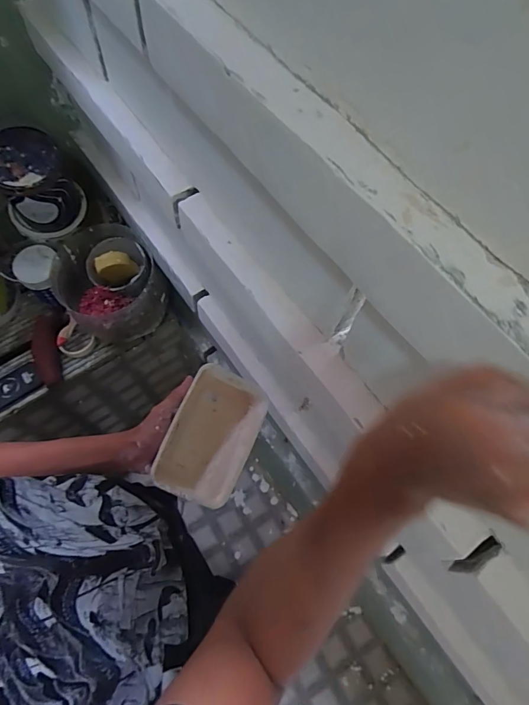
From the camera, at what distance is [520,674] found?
59.2 centimetres

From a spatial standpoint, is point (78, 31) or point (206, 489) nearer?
point (206, 489)

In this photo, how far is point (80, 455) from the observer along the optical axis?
0.519 m

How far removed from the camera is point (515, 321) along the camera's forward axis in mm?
252

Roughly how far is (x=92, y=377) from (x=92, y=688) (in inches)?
36.88

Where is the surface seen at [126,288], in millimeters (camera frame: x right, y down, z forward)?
(-322, -150, 983)

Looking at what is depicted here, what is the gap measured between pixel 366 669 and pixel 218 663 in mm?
1297

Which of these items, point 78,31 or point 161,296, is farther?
point 161,296

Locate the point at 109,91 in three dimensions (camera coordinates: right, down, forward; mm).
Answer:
(-270, -454, 733)

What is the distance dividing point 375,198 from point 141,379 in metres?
1.113

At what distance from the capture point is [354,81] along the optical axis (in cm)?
47.9

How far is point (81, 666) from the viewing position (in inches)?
10.51

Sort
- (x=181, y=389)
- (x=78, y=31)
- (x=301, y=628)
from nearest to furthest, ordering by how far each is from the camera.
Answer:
(x=301, y=628), (x=181, y=389), (x=78, y=31)

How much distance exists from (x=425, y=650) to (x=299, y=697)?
1.939ft

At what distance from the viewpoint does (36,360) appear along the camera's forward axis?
1056mm

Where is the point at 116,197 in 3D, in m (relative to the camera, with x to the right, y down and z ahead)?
(-0.347, -0.365, 0.992)

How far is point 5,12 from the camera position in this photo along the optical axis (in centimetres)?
77.3

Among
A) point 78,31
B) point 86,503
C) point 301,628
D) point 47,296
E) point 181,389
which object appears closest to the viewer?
point 301,628

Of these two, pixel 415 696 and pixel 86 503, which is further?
pixel 415 696

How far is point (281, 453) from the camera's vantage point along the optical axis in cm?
104.8

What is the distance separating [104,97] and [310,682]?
1.587 m

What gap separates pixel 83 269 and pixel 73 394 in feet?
1.094

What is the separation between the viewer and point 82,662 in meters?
0.271
